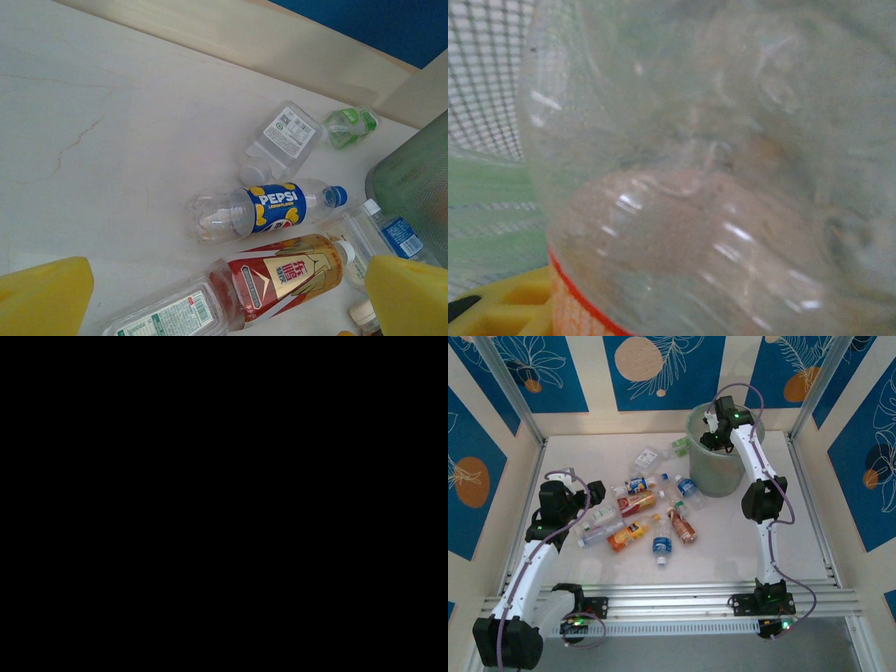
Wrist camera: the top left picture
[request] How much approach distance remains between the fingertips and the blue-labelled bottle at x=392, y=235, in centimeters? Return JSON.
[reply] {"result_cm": 22.9}
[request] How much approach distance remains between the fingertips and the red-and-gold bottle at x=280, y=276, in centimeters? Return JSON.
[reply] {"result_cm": 12.4}
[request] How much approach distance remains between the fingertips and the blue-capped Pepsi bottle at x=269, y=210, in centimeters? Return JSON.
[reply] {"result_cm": 19.3}
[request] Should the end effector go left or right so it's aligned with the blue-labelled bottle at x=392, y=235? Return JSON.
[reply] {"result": "right"}
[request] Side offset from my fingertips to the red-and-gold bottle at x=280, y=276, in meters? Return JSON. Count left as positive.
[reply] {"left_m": -0.051}
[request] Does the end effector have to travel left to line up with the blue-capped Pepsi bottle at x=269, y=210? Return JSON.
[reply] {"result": false}
